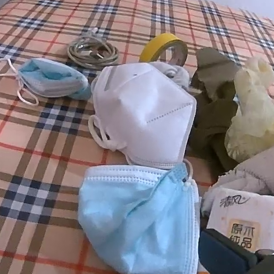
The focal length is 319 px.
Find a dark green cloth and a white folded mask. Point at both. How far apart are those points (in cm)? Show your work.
Dark green cloth: pixel (212, 108), depth ≈ 27.5 cm
White folded mask: pixel (144, 117), depth ≈ 25.4 cm
Difference in the image plane ≈ 6.8 cm
Depth difference = 27.5 - 25.4 = 2.1 cm
Straight-line distance = √(difference in the image plane² + depth difference²) = √(6.8² + 2.1²) = 7.1 cm
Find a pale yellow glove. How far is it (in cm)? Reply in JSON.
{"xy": [254, 108], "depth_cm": 25.1}
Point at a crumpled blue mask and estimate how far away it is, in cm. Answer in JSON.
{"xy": [137, 223], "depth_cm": 18.9}
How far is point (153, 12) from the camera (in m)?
0.514
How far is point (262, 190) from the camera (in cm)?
23.3
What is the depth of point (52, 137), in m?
0.287
